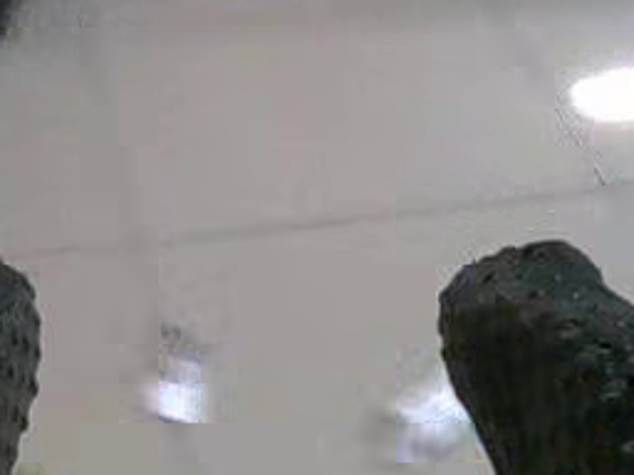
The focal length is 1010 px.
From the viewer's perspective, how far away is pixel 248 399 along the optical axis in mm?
891

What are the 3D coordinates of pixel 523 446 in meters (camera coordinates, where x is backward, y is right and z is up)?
(-0.090, 0.017, -0.018)

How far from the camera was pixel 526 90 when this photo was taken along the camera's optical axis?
3.885 ft

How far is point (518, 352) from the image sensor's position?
89 mm

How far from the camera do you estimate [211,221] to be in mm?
996

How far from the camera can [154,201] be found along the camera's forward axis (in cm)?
99.9

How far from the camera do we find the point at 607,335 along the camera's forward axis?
0.081 meters

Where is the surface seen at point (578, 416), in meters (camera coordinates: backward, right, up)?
(-0.080, 0.019, -0.014)

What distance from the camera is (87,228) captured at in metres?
0.965

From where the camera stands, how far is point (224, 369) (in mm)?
903

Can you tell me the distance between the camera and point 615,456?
0.075m
